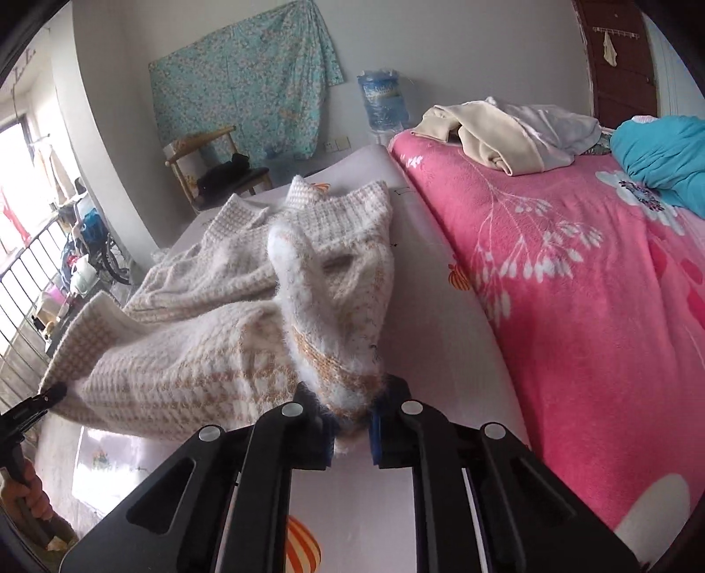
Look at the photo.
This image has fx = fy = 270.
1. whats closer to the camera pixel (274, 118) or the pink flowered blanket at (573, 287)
The pink flowered blanket at (573, 287)
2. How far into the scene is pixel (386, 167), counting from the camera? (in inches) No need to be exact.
19 inches
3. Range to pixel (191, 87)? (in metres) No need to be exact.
1.21 metres
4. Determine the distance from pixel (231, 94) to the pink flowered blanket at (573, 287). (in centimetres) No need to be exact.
199 centimetres
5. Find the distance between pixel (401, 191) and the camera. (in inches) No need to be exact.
16 inches
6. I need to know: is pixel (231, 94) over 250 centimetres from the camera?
No
